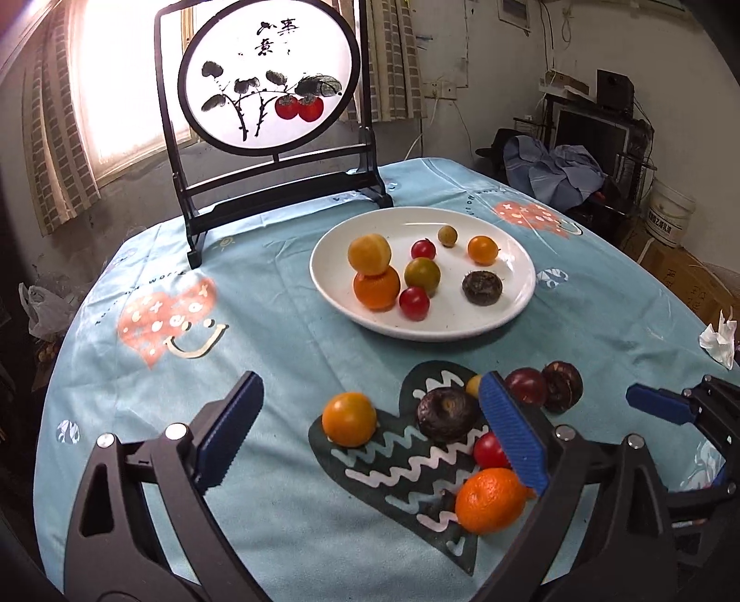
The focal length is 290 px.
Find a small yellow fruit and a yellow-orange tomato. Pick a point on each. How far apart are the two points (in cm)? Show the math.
Small yellow fruit: pixel (368, 253), depth ≈ 24.8 cm
Yellow-orange tomato: pixel (481, 247), depth ≈ 32.7 cm
Offset in the image plane ≈ 13.9 cm
Depth offset = 32.7 − 24.8 = 7.9 cm
Straight-line distance = √(offset in the image plane² + depth offset²) = √(13.9² + 7.9²) = 16.0 cm
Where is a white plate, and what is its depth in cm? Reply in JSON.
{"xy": [453, 318], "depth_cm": 27.1}
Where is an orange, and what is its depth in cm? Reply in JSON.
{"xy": [348, 419], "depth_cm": 17.6}
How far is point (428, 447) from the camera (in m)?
0.183
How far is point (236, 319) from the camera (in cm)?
29.1
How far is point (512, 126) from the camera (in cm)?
120.2
